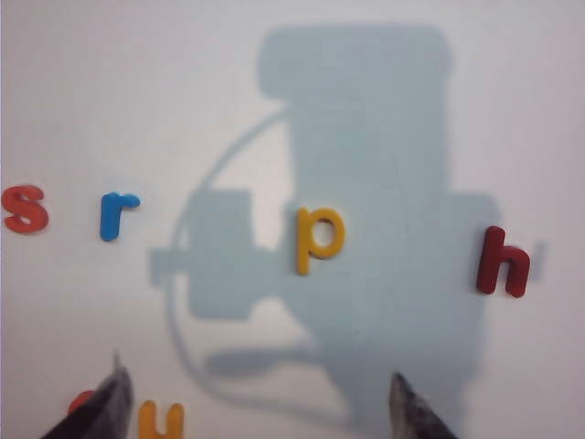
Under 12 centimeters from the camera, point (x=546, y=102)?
no
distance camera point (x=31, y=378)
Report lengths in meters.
0.222 meters
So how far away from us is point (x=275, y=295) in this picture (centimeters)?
20.8 centimeters
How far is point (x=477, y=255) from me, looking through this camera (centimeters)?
20.0 centimeters
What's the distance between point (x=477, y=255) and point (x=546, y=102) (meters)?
0.075 meters
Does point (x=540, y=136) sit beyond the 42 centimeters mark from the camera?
no
